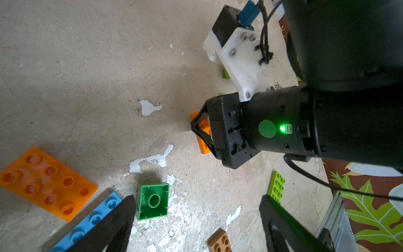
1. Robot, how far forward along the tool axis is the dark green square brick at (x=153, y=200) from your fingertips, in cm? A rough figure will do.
4 centimeters in the pointing direction.
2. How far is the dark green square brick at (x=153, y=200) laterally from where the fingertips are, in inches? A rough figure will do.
Something like 2 inches left.
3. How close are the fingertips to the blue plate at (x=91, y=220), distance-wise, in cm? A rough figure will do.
Roughly 11 centimeters.
